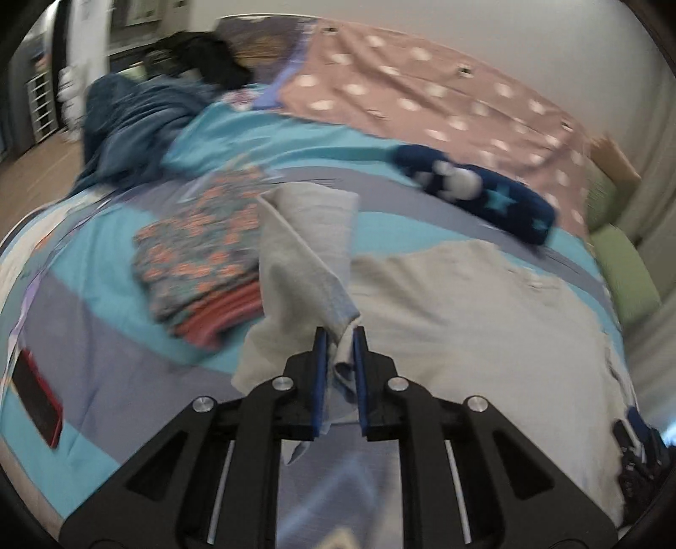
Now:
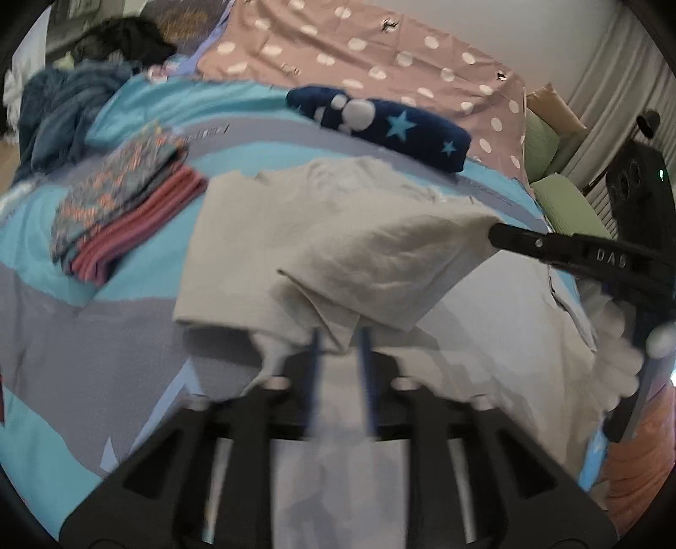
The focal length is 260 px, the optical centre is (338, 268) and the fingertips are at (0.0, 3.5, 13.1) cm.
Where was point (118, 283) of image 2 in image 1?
[235, 356]
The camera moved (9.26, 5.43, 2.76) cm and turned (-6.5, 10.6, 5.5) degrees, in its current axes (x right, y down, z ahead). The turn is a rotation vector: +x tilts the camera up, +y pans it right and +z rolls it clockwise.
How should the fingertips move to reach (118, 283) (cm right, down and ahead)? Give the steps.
Match in image 1: (235, 356)
Lens distortion: too large to triangulate
Depth by eye ≈ 18.8 cm
Right of the camera ≈ -21.8 cm
Down from the camera ≈ 1.5 cm
From the fingertips = (right, down, depth) - fingertips = (-21.8, 1.5, 18.8) - (0.0, 3.5, 13.1) = (-21.8, -2.0, 5.7) cm
Between the fingers? no
